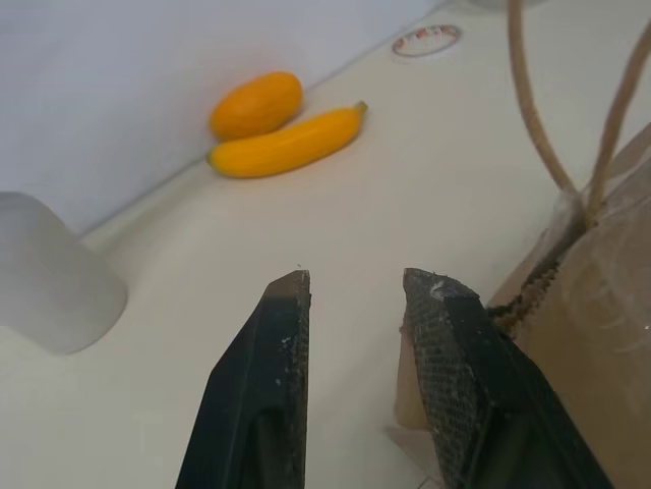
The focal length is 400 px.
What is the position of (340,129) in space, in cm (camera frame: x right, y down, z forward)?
(1.6, -11.7, 39.6)

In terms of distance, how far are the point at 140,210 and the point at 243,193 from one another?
0.128 m

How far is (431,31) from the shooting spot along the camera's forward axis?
0.547m

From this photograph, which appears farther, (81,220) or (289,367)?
(81,220)

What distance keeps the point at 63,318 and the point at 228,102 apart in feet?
0.922

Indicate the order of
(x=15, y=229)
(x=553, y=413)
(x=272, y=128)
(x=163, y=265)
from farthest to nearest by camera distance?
(x=272, y=128) → (x=163, y=265) → (x=15, y=229) → (x=553, y=413)

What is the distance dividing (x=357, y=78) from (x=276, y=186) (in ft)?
0.709

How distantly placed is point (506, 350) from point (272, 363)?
3.8 centimetres

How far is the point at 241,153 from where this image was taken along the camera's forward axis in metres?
0.413

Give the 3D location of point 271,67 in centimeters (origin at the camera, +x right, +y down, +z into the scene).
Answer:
(-6.5, -22.2, 49.0)

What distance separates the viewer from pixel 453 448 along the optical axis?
0.069 m

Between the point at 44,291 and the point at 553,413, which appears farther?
the point at 44,291

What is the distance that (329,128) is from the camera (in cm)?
39.5

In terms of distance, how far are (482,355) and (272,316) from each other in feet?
0.120

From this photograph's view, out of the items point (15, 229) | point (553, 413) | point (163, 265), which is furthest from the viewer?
point (163, 265)

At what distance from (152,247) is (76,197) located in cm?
12.5

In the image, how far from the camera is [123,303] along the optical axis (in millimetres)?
342

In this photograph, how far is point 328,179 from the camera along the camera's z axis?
0.378 meters

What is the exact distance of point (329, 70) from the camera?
1.783 feet

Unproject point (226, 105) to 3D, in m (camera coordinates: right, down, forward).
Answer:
(-0.111, -0.163, 0.456)

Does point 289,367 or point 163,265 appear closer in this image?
point 289,367

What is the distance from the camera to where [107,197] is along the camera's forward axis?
0.453 metres

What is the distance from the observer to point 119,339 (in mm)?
314
